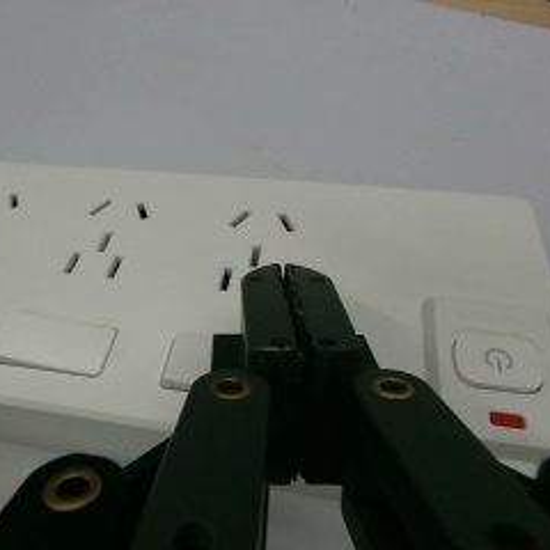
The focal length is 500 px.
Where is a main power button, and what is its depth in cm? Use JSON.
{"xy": [496, 358], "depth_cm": 10.7}
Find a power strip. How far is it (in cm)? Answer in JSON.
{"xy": [5, 303], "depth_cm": 13.0}
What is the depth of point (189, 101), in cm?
23.7
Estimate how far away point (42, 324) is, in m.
0.123
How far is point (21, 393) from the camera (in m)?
0.113
